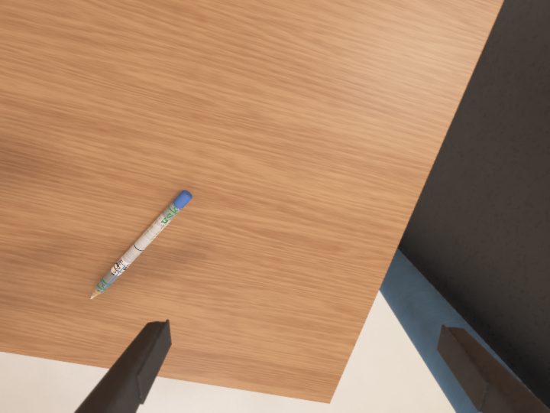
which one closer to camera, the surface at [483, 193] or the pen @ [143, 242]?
the pen @ [143, 242]
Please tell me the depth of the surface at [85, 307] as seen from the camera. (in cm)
30.1 cm
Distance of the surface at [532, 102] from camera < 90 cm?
yes
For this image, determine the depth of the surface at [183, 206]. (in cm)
26.4 cm
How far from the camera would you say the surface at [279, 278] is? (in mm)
299 mm
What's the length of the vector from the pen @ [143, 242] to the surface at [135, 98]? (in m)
0.122 m
